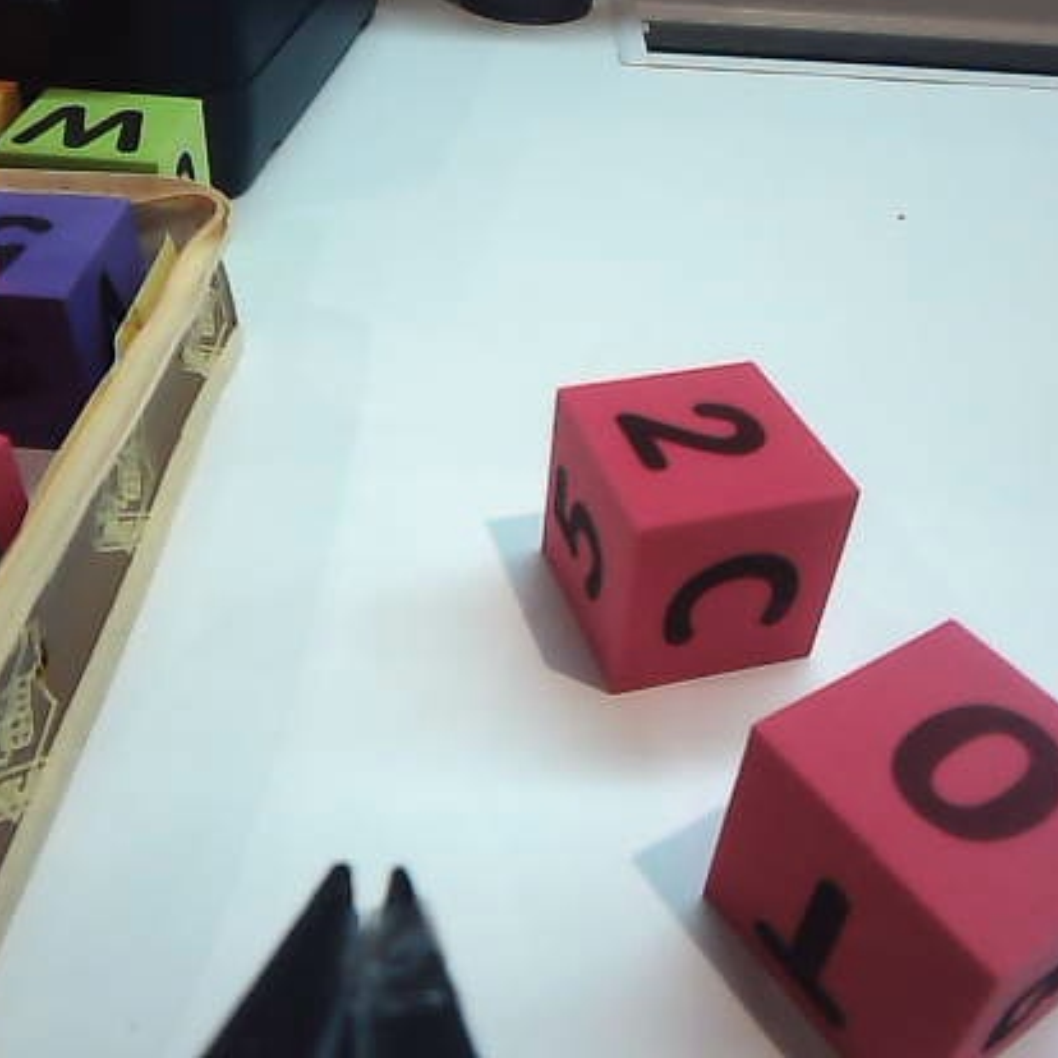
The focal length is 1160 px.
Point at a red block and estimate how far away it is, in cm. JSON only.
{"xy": [698, 507], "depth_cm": 23.6}
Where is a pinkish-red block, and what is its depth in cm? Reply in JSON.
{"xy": [936, 854], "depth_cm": 17.5}
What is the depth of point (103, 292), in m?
0.308
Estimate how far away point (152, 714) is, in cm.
25.3
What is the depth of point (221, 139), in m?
0.421
